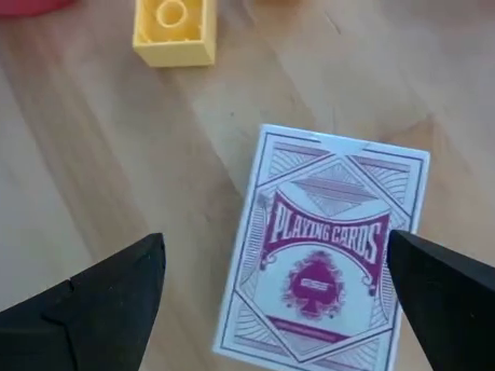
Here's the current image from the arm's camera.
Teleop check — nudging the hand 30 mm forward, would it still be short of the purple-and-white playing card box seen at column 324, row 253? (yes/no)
No.
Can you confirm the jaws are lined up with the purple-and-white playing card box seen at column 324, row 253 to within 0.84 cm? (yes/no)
No.
